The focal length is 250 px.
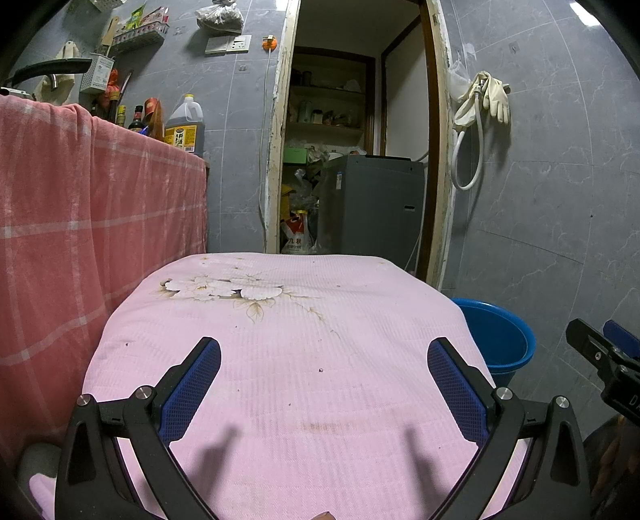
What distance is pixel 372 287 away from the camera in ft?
1.168

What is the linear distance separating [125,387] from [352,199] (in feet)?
4.041

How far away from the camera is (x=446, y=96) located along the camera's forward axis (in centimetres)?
82.8

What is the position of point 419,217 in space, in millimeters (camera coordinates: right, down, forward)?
(585, -257, 1367)

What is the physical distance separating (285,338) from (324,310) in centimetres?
6.6

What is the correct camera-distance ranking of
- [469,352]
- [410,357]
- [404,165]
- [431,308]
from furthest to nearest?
[404,165], [431,308], [469,352], [410,357]

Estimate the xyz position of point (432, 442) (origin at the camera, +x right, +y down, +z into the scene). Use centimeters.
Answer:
(6.7, 10.7, 10.6)

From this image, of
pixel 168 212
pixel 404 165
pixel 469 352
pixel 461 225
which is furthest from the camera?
pixel 404 165

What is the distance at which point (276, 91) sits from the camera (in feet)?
2.397

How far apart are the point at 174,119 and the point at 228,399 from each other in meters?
0.847

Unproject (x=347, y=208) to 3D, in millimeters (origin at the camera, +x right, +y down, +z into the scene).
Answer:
(140, -263, 1250)

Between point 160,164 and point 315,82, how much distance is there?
2059mm

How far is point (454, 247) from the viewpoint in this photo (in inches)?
39.33

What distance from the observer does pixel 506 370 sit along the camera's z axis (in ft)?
0.916

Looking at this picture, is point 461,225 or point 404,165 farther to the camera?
point 404,165

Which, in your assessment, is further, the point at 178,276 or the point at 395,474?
the point at 178,276

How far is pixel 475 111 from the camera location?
708 millimetres

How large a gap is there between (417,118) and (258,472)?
5.856 feet

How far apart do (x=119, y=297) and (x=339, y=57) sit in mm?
2497

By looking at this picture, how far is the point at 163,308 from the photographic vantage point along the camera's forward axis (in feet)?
0.758

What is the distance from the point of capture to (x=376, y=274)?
410mm

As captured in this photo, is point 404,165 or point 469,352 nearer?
point 469,352

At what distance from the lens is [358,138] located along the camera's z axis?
204.8 centimetres
